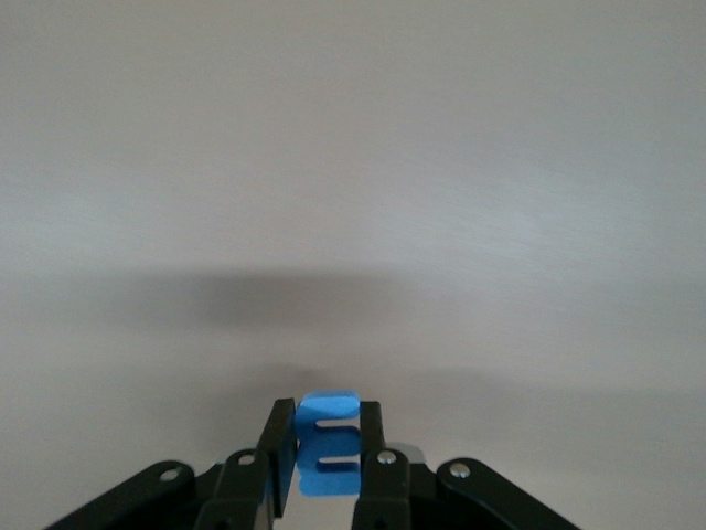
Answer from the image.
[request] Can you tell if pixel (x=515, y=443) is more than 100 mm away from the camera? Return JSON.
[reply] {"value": true}
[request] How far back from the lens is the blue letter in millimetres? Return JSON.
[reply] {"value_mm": 143}
